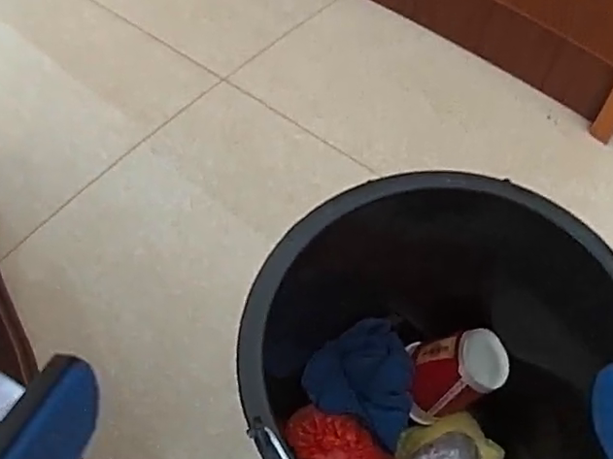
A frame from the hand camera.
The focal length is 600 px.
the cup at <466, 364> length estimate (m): 0.084
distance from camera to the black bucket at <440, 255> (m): 0.426
